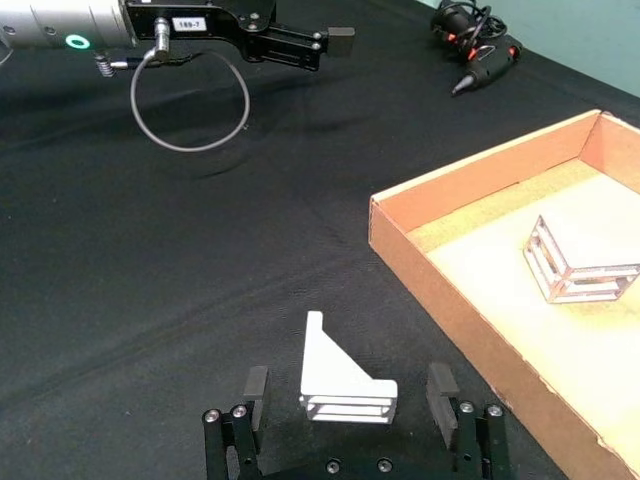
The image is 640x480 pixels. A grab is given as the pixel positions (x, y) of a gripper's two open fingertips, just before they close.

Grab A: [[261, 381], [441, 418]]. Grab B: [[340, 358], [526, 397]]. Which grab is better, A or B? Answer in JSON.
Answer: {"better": "A", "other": "finger_hits_object"}

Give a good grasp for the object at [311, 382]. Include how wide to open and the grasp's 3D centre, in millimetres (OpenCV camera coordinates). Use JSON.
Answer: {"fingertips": [[320, 306], [364, 471]], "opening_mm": 84, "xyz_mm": [10, 66, 191]}

